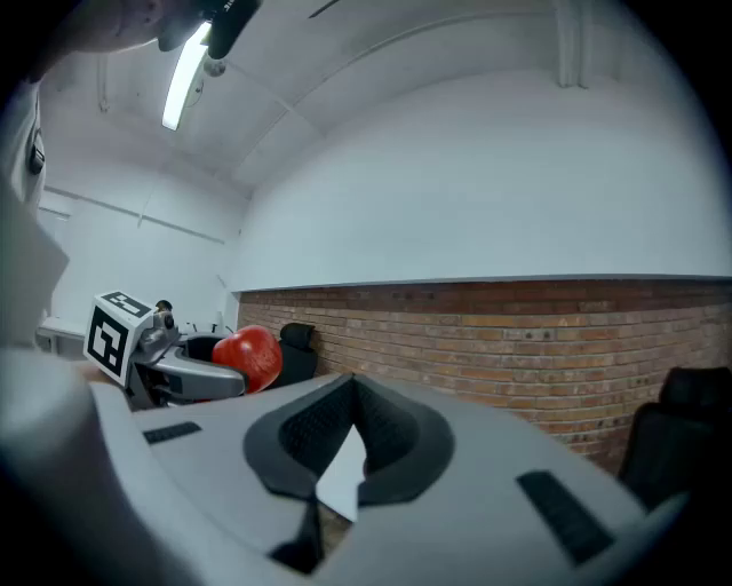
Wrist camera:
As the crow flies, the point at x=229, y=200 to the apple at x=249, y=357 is 10 feet.
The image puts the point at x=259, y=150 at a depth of 5 feet.
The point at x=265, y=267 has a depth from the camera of 5 feet.
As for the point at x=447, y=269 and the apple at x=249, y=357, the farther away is the point at x=447, y=269.
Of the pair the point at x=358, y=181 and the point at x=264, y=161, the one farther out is the point at x=264, y=161.
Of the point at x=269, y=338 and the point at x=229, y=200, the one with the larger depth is the point at x=229, y=200.
